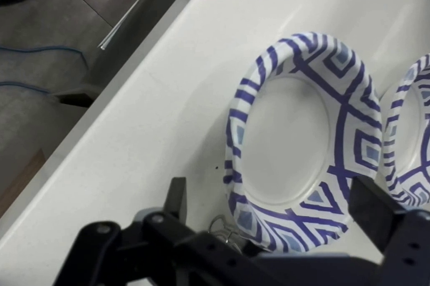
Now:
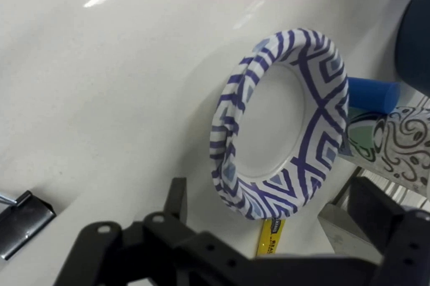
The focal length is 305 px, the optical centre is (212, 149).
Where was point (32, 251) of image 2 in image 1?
hidden
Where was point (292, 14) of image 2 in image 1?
[400, 51]
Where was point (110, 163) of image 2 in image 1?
[295, 201]
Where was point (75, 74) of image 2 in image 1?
[273, 142]
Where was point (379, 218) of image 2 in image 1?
on the gripper
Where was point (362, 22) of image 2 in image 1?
out of view
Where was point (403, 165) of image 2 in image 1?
out of view
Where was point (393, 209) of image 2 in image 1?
on the gripper
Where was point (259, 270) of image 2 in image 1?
on the gripper
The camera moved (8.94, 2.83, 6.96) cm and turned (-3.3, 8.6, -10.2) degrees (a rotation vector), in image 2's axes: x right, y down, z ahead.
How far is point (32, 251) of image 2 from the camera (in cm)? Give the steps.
Same point in image 1: hidden, so can't triangulate
Estimated depth: about 18.5 cm
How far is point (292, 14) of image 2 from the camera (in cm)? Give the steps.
Same point in image 1: (400, 51)
Lens distortion: small
With the camera's turn undone = (400, 51) rotated by (3.3, -8.6, 10.2) degrees = (359, 69)
Shift in x = 359 - 292 = 67 px
Pixels from centre = 359 - 212 = 147 px
Depth = (focal length * move right - pixels from centre * move ahead) / shift = (305 * 8.94 - 147 * 6.96) / 67 = (2726.7 - 1023.12) / 67 = 1703.58 / 67 = 25.4 cm
